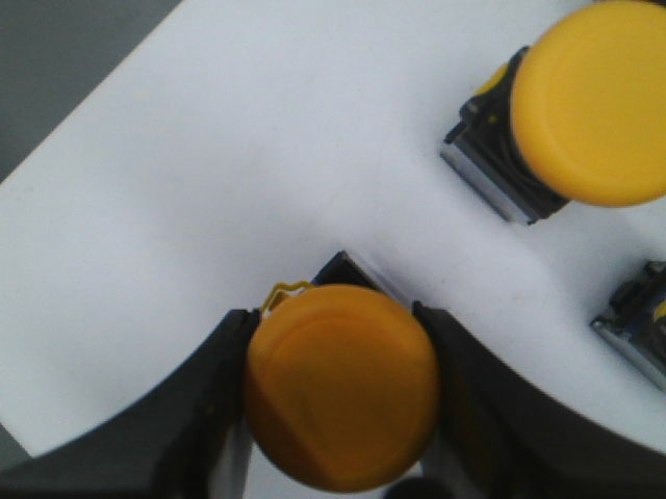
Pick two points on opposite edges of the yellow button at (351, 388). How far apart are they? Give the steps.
Physical size ≈ 3.5 cm
Edge pixels: (245, 388), (438, 388)
Size in the image = 438 − 245 = 193 px
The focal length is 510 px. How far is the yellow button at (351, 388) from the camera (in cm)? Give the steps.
Depth = focal length × physical size / size in the image = 510 × 3.5 / 193 = 9.2 cm
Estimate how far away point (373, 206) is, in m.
0.176
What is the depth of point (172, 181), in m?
0.179
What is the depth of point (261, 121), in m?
0.178
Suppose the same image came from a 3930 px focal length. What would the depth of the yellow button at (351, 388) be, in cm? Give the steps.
Depth = focal length × physical size / size in the image = 3930 × 3.5 / 193 = 71.3 cm
